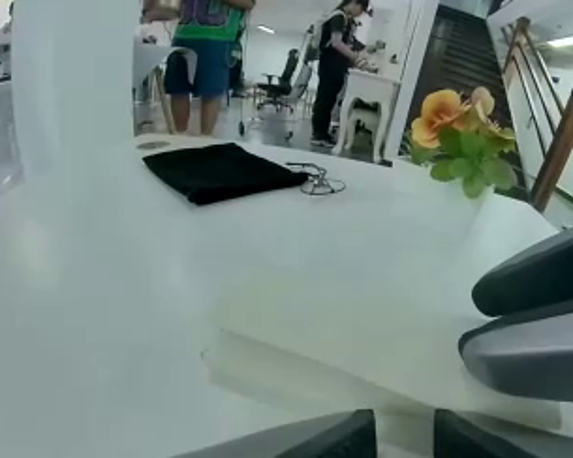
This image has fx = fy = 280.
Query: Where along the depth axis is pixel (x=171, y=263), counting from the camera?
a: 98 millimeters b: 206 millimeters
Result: b
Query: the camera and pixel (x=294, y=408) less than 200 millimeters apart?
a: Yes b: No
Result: a
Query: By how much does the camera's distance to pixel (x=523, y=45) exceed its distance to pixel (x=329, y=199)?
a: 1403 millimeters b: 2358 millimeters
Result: b
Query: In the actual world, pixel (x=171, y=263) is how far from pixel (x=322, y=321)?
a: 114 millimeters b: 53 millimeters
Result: a
